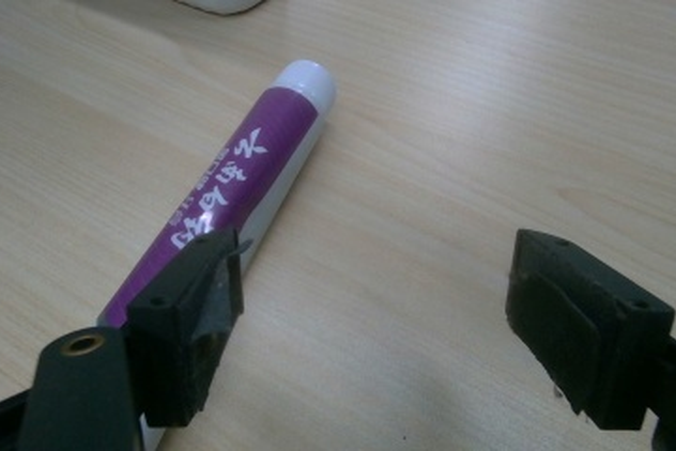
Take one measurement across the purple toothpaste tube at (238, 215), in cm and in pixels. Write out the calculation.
Physical size ≈ 3.0 cm
Opposite edges: (196, 184), (263, 233)
Apparent size = √((263 − 196)² + (233 − 184)²) = 83 px
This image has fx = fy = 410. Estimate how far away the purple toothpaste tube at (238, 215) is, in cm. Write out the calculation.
Distance from the camera = focal length × physical size ÷ apparent size = 410 × 3.0 ÷ 83 = 14.8 cm
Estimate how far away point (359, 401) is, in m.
0.129
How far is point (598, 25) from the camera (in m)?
0.262
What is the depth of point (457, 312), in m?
0.146
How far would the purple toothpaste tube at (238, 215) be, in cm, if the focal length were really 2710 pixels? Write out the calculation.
Distance from the camera = focal length × physical size ÷ apparent size = 2710 × 3.0 ÷ 83 = 98.0 cm
